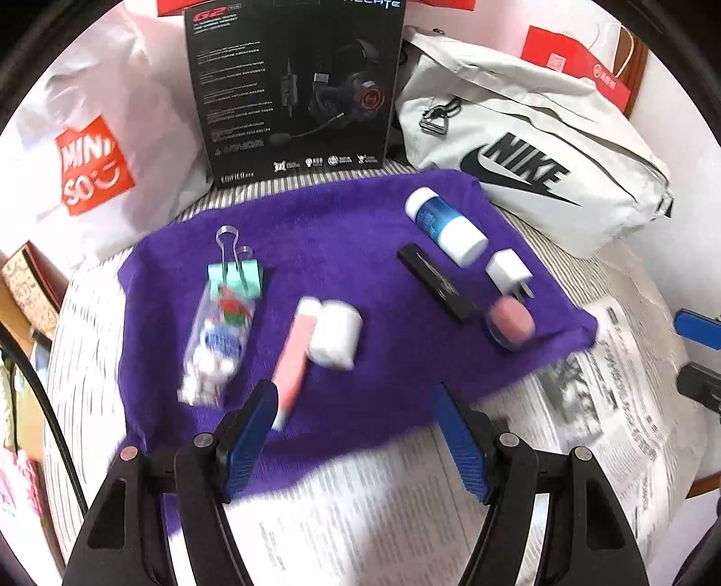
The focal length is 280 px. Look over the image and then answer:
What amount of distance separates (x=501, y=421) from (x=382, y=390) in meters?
0.090

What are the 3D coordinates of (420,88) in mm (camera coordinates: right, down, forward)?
(72, -251, 228)

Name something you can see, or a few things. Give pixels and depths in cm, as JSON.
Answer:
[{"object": "headset box", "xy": [293, 90], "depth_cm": 20.4}, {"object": "purple towel", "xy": [343, 253], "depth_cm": 22.9}, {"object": "newspaper", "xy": [361, 519], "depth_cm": 13.2}, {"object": "small white cup", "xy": [336, 334], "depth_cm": 16.1}, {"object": "pink tube", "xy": [293, 361], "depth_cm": 16.6}, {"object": "pink round balm", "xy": [512, 320], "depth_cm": 16.8}]

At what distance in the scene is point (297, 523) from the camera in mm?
128

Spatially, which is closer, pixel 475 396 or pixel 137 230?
pixel 475 396

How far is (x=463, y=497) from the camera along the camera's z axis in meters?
0.139

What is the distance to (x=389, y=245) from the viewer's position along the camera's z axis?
0.236 meters

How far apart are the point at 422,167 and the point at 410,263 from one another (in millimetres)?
173

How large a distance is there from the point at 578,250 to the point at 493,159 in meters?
0.155

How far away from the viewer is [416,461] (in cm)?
15.2

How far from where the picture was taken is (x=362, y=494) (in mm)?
141

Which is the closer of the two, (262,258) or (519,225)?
(262,258)

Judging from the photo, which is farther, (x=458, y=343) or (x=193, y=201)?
(x=193, y=201)

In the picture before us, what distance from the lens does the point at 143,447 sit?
108 mm

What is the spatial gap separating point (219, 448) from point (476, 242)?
217 millimetres

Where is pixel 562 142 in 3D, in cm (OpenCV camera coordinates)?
(22.0, -18.2, 19.1)

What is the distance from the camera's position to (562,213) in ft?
0.765

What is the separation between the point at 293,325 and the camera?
18.0 cm
